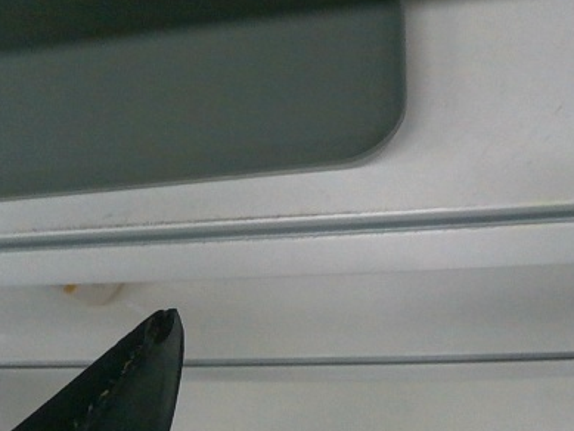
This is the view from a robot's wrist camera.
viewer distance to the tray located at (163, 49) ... 35.7 centimeters
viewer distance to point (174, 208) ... 30.3 centimeters
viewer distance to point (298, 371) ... 54.6 centimeters
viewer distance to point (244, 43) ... 33.7 centimeters
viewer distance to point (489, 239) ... 25.5 centimeters
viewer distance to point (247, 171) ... 29.5 centimeters
